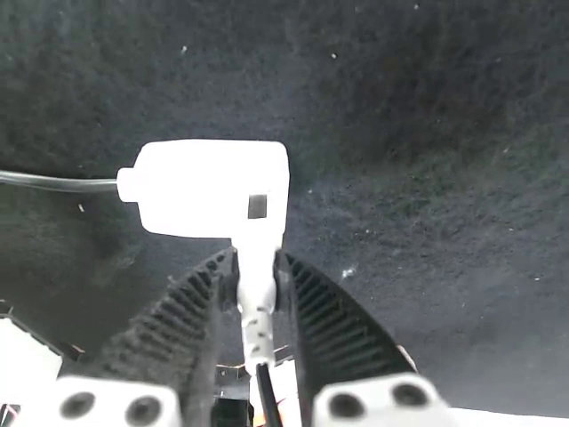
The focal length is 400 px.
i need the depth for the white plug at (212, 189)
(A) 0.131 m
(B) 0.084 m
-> A
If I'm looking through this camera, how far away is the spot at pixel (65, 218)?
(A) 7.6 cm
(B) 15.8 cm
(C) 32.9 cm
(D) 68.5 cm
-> B
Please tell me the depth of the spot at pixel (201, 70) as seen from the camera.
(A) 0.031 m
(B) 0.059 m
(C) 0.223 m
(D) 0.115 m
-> D
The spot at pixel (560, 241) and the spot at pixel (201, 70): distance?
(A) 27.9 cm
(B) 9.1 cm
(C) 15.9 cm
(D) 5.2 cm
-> C
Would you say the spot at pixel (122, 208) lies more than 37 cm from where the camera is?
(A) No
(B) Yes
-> A
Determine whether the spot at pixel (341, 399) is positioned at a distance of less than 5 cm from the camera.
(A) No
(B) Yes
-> A
